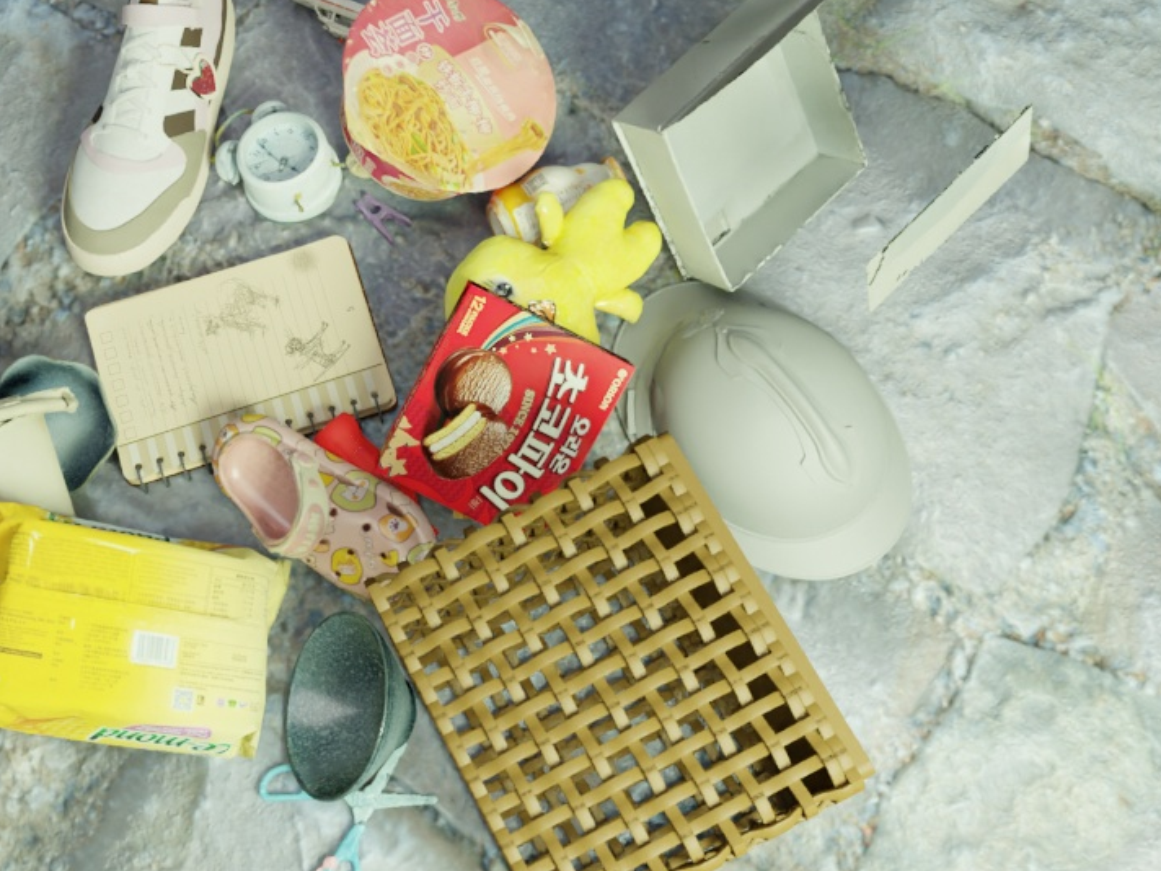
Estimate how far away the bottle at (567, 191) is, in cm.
119.4
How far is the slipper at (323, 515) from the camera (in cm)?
111.3
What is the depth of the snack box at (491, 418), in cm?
109.6
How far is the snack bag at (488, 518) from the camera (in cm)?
114.7
